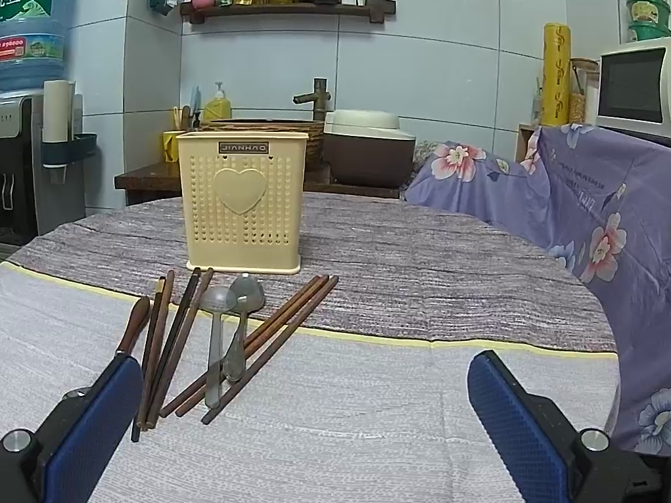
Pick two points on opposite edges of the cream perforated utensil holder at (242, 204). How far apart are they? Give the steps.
True span: about 13.0 cm
Opposite edges: (183, 200), (301, 203)
Apparent span = sqrt((301 - 183)^2 + (203 - 200)^2) = 118 px
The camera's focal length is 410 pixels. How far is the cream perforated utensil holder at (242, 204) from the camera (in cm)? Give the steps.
Depth = focal length * true span / apparent span = 410 * 13.0 / 118 = 45.2 cm
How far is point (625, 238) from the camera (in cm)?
61.1
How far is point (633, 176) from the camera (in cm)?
62.9
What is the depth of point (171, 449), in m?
0.20
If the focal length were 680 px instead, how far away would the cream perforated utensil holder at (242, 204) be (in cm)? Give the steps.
Depth = focal length * true span / apparent span = 680 * 13.0 / 118 = 74.9 cm
